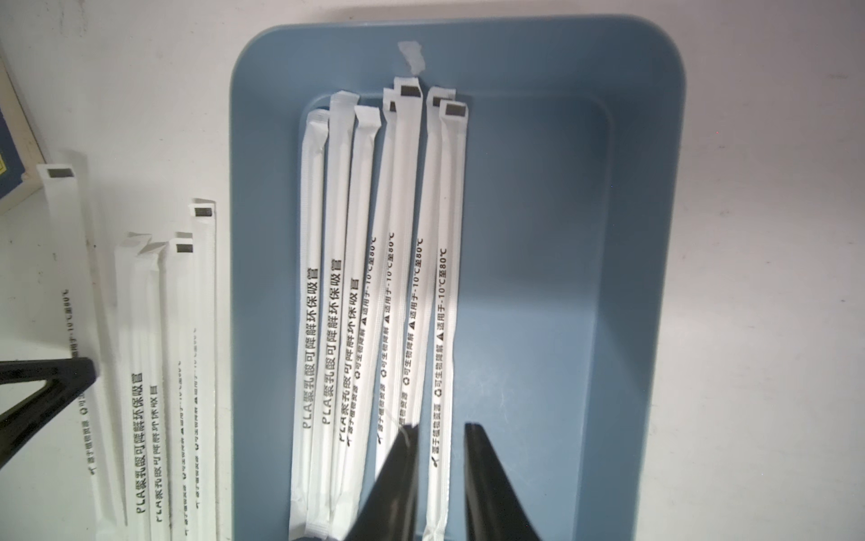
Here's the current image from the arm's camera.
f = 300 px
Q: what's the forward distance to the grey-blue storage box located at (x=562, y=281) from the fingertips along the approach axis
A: Still 0.076 m.
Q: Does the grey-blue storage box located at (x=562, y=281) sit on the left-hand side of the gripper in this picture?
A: No.
